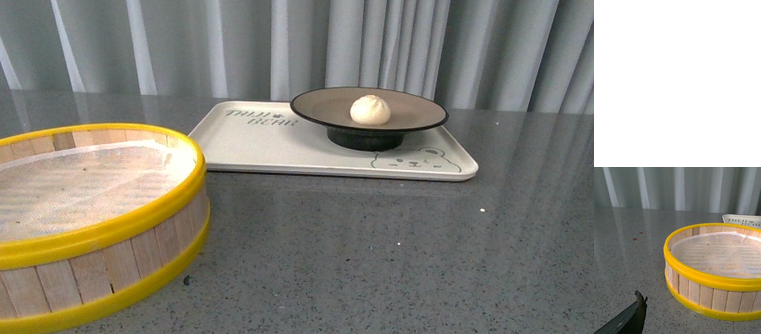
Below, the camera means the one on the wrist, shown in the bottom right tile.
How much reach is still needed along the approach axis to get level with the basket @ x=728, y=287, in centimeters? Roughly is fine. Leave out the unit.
8
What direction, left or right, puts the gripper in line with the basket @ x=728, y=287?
right
